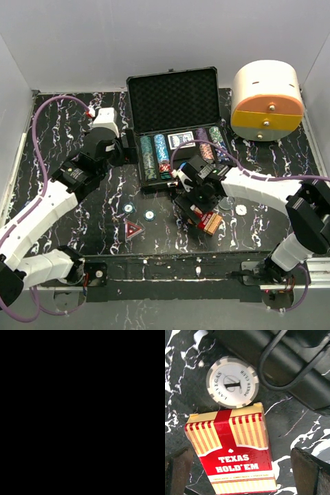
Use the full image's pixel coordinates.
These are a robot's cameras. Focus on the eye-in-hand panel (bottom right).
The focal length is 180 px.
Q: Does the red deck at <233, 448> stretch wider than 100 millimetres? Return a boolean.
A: False
